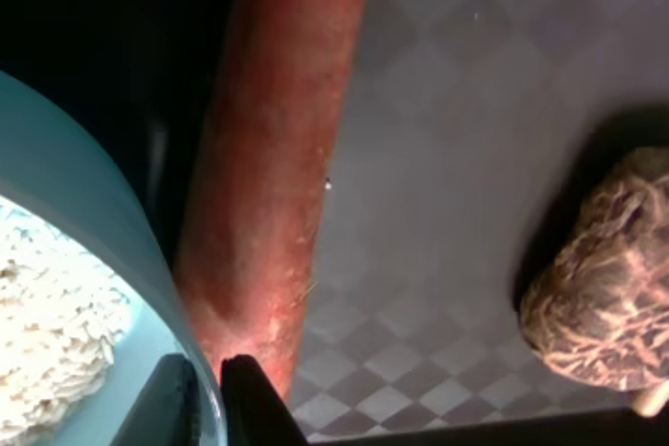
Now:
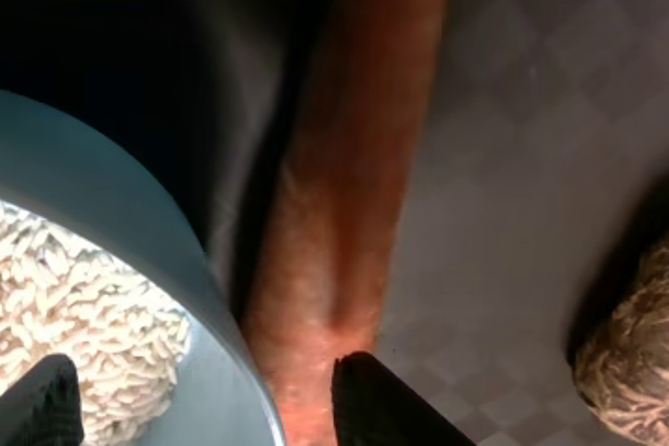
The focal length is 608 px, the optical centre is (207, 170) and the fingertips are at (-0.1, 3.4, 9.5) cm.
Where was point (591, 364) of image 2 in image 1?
[535, 309]
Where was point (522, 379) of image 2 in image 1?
[471, 327]
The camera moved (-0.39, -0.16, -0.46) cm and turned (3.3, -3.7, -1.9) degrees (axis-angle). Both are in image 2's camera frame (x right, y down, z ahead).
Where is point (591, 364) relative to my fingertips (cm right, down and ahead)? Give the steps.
Match in image 1: (535, 309)
Lens distortion: small
Without the rotation = (535, 309) rotated by (-3.3, 3.7, 1.9) degrees = (588, 365)
Shift in x = 588 - 591 = -3 px, too small to triangulate
Estimated depth ≈ 12.9 cm
Right of the camera ≈ 8.3 cm
Down from the camera ≈ 4.2 cm
From the fingertips = (right, down, depth) - fingertips = (8.3, 4.2, 12.9) - (-0.1, 3.4, 9.5) = (8.4, 0.8, 3.4) cm
Would closing now pinch that exact spot? no
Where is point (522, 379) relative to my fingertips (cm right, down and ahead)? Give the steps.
Match in image 1: (471, 327)
Lens distortion: small
Without the rotation = (471, 327) rotated by (-3.3, 3.7, 1.9) degrees = (518, 380)
Shift in x = 518 - 522 = -4 px, too small to triangulate
Estimated depth ≈ 14.7 cm
Right of the camera = (x - centre x) × depth / focal length = (522 - 207) × 14.7 / 608 = 7.6 cm
Down from the camera = (y - centre y) × depth / focal length = (379 - 170) × 14.7 / 608 = 5.1 cm
From the fingertips = (right, down, depth) - fingertips = (7.6, 5.1, 14.7) - (-0.1, 3.4, 9.5) = (7.7, 1.7, 5.2) cm
Would closing now pinch that exact spot? no
